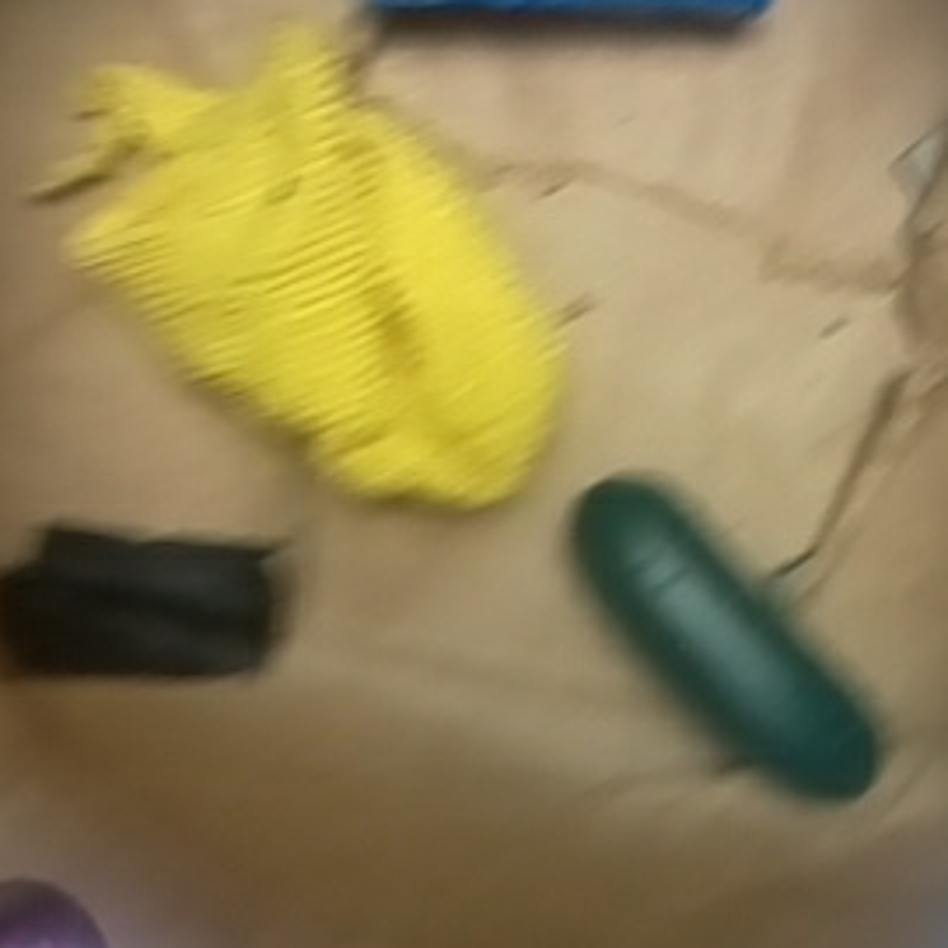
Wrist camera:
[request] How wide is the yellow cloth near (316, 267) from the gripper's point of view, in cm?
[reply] About 4.8 cm
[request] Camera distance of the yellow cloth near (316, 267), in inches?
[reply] About 6.6 in
